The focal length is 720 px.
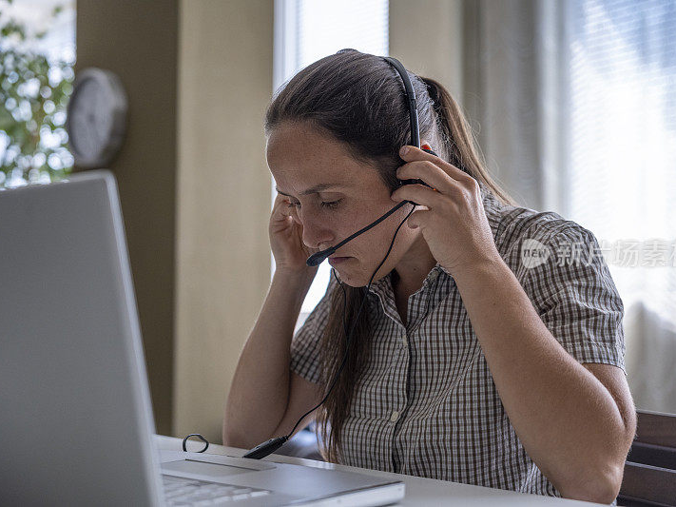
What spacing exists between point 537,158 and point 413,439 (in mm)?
1219

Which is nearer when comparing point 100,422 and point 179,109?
point 100,422

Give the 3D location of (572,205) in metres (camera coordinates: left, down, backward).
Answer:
(-0.64, -0.13, -1.96)

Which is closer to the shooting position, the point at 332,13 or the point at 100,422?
the point at 100,422

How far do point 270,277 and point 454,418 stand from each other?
1659mm

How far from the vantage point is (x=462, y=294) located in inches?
35.8

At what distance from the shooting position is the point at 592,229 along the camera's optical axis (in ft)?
6.28

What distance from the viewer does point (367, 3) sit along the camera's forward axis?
8.14 feet

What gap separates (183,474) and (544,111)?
160cm

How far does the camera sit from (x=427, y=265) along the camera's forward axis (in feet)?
3.92

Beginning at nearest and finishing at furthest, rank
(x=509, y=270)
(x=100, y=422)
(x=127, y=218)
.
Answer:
(x=100, y=422)
(x=509, y=270)
(x=127, y=218)

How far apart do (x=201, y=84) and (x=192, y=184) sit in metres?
0.33

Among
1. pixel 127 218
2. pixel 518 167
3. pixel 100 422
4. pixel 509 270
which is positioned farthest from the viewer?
pixel 127 218

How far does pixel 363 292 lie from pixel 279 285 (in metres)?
0.16

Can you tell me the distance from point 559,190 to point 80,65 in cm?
178

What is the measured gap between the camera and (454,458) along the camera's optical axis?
0.99 meters

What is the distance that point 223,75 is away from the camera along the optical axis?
247 cm

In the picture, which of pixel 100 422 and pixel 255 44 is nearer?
pixel 100 422

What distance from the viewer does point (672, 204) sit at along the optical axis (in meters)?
1.78

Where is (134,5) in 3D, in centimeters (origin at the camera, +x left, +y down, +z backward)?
(69, -84, -248)

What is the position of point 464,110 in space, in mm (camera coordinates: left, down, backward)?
(-372, -419, -2122)

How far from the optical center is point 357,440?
110cm

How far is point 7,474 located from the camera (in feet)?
1.79
